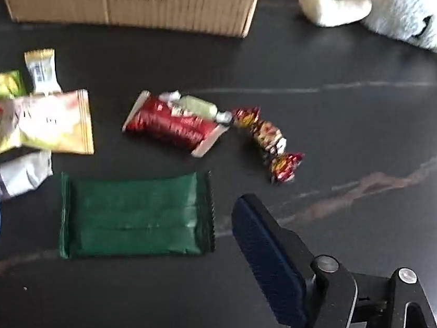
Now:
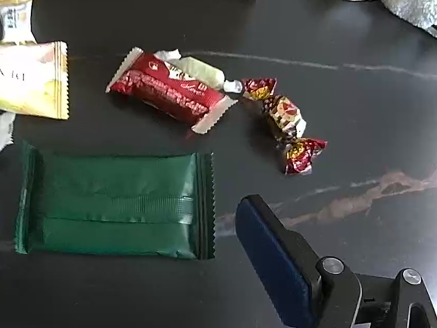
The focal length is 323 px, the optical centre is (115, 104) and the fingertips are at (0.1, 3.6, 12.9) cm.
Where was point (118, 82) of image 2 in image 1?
[132, 122]
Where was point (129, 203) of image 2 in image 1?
[146, 214]
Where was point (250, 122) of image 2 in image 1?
[240, 144]
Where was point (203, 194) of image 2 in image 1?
[204, 203]
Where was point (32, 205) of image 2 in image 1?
[70, 220]
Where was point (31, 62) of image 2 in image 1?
[60, 109]
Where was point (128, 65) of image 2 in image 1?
[138, 106]
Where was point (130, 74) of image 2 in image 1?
[141, 114]
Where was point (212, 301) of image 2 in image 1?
[216, 288]
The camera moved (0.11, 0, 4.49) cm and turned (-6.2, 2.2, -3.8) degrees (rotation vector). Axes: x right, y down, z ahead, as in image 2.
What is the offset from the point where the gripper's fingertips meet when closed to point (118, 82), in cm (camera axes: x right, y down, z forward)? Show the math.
Match in image 1: (132, 122)
Lens distortion: small
Corrected for the turn = (132, 122) rotated by (6.2, -2.2, 3.8) degrees = (120, 88)
Parallax in y = 88 - 82 = 6 px, too small to triangulate
Depth by eye ≈ 17.1 cm
Right of the camera = (x - centre x) × depth / focal length = (118 - 115) × 17.1 / 323 = 0.2 cm
Down from the camera = (y - centre y) × depth / focal length = (82 - 104) × 17.1 / 323 = -1.2 cm
From the fingertips = (right, down, depth) - fingertips = (0.2, -1.2, 17.1) - (0.1, 3.6, 12.9) = (0.1, -4.8, 4.2) cm
Between the fingers? no
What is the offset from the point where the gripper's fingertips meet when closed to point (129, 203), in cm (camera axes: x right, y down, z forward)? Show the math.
Match in image 1: (146, 214)
Lens distortion: too large to triangulate
Depth by eye ≈ 13.9 cm
Right of the camera = (x - centre x) × depth / focal length = (129 - 115) × 13.9 / 323 = 0.6 cm
Down from the camera = (y - centre y) × depth / focal length = (203 - 104) × 13.9 / 323 = 4.3 cm
From the fingertips = (right, down, depth) - fingertips = (0.6, 4.3, 13.9) - (0.1, 3.6, 12.9) = (0.5, 0.7, 1.0) cm
Between the fingers? maybe
